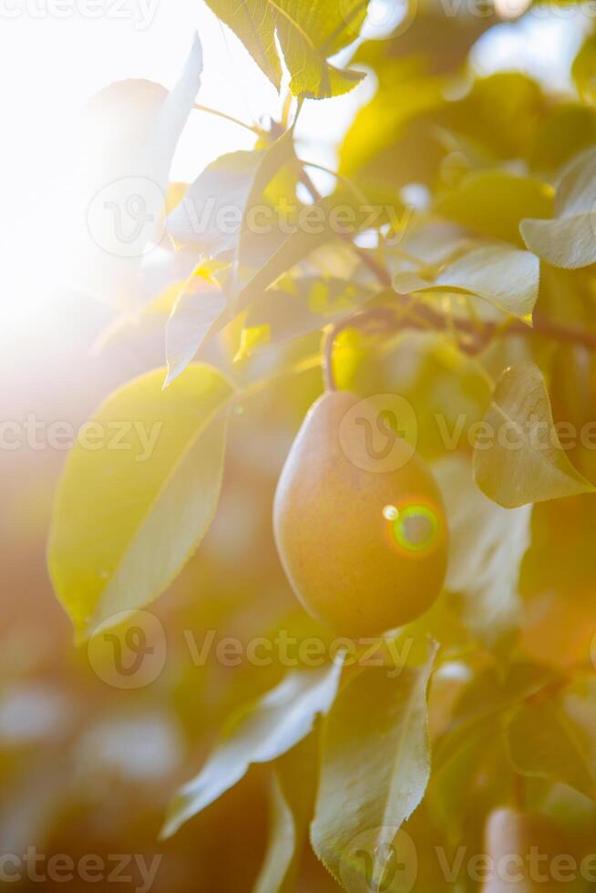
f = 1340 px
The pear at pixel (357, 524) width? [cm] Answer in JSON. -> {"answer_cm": 5.4}
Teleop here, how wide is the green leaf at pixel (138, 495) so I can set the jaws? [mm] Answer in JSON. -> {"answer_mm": 55}
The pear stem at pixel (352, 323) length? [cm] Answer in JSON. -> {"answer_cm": 3.3}
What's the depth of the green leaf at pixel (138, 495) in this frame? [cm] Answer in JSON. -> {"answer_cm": 48.0}
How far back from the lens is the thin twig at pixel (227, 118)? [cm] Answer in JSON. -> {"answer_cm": 44.5}
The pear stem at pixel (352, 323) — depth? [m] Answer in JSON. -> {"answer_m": 0.477}
